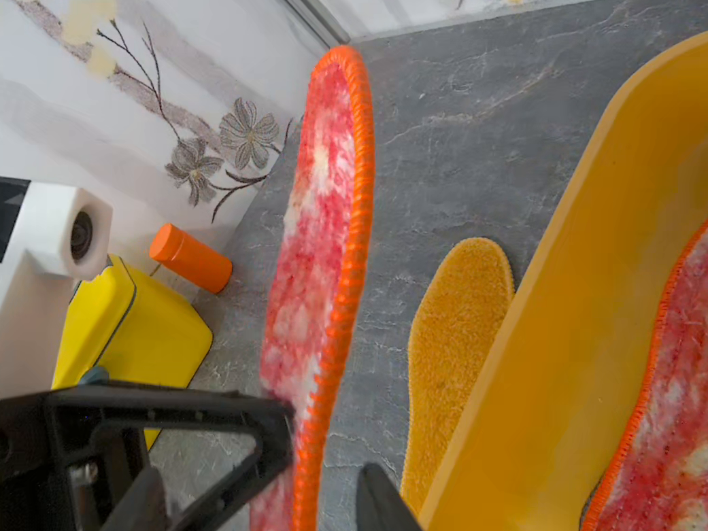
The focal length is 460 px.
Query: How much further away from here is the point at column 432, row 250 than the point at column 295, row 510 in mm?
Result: Roughly 300 mm.
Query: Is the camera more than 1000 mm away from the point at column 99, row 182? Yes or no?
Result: No.
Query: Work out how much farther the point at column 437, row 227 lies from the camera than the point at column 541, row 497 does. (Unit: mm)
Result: Roughly 154 mm.
